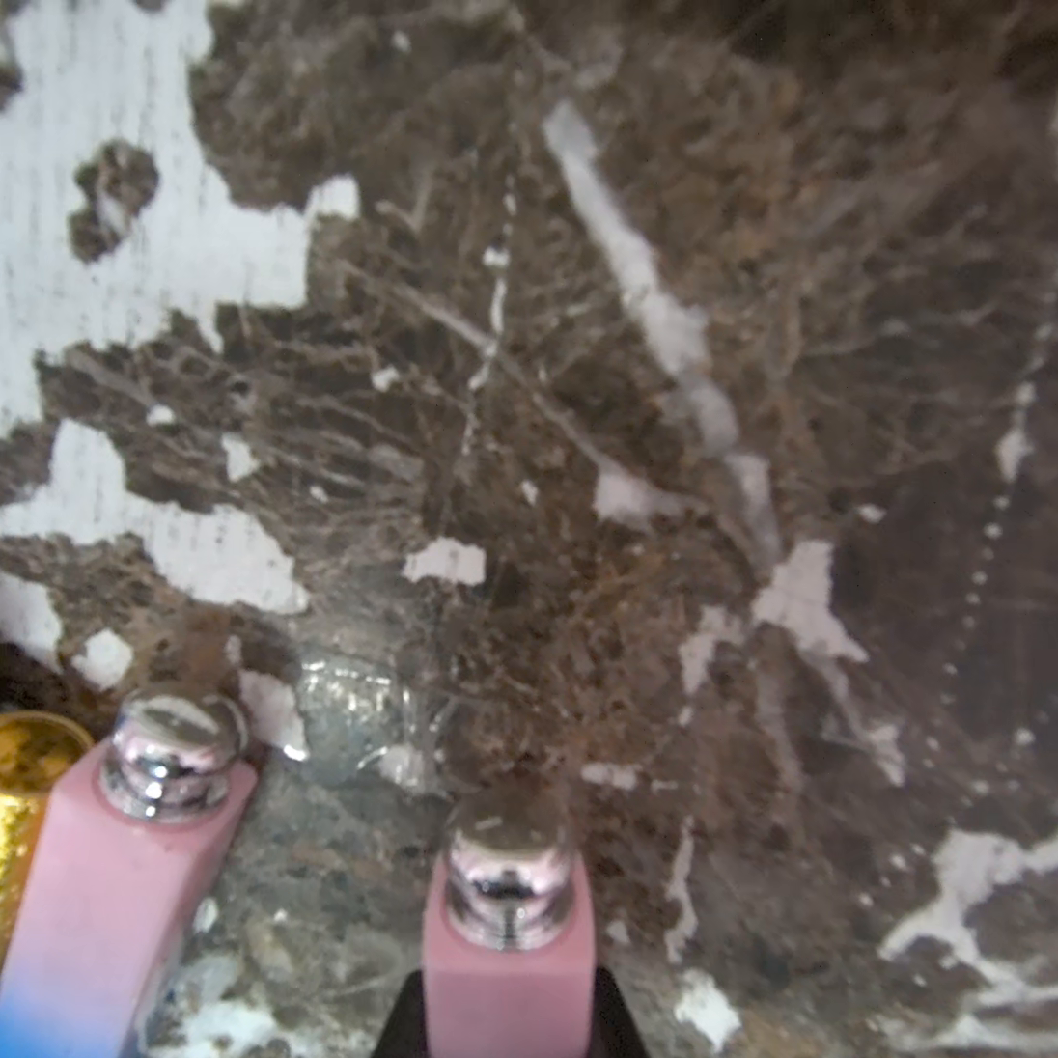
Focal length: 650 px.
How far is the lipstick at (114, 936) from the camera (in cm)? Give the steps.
Actual span ~ 2.1 cm
Edge pixels: (24, 897), (174, 962)
Apparent span = sqrt((174 - 24)**2 + (962 - 897)**2) = 163 px
Depth = focal length * actual span / apparent span = 650 * 2.1 / 163 = 8.4 cm
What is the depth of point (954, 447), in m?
0.081
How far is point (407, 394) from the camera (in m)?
0.084
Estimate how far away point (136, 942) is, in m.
0.086
